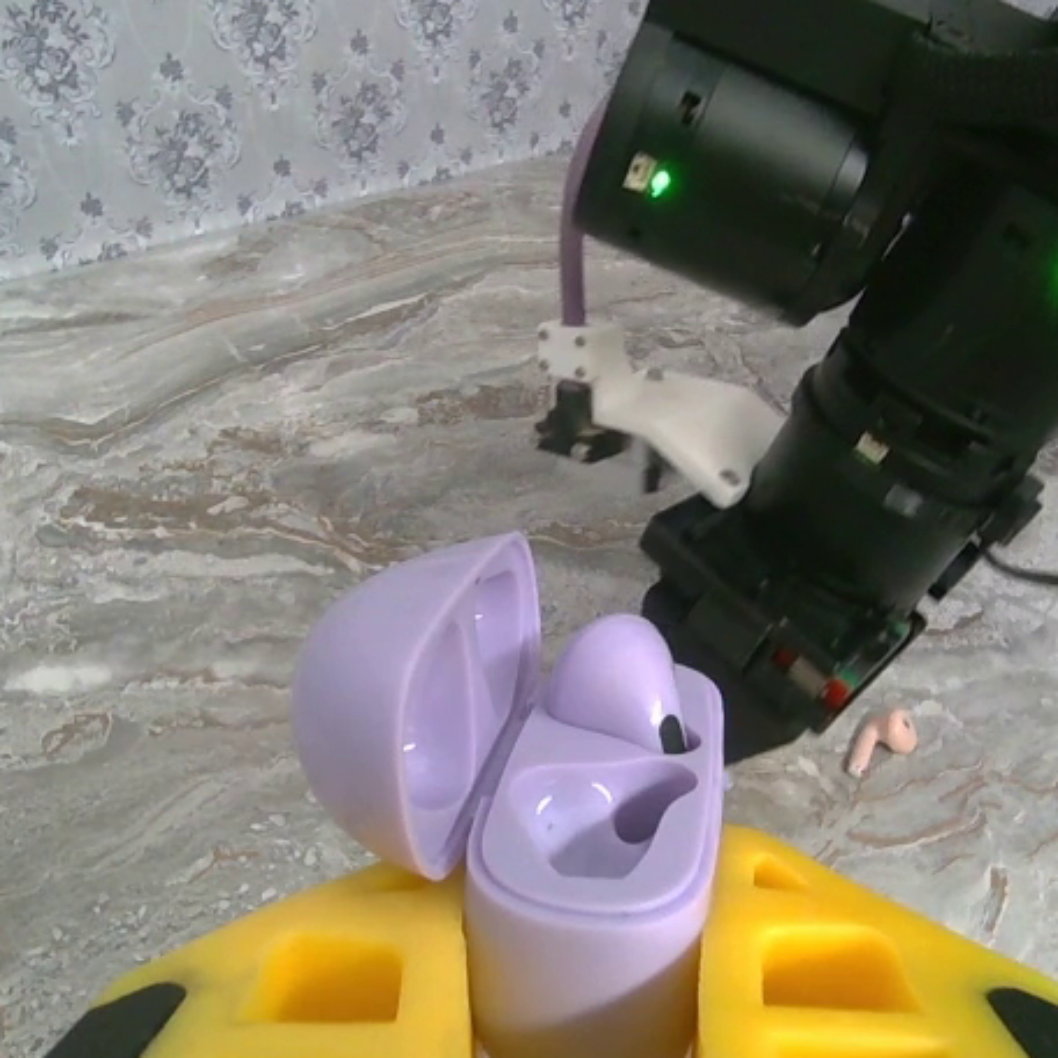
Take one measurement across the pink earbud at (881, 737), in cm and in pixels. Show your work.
Actual size ≈ 2.6 cm
Edge pixels: (848, 754), (912, 723)
Apparent size = sqrt((912 - 848)^2 + (754 - 723)^2) = 71 px
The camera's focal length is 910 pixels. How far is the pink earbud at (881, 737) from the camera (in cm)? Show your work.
Distance from the camera = focal length * actual size / apparent size = 910 * 2.6 / 71 = 33.3 cm
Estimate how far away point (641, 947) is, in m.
0.066
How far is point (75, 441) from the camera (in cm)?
39.4
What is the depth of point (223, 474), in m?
0.391
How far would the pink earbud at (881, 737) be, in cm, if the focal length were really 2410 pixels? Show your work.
Distance from the camera = focal length * actual size / apparent size = 2410 * 2.6 / 71 = 88.3 cm
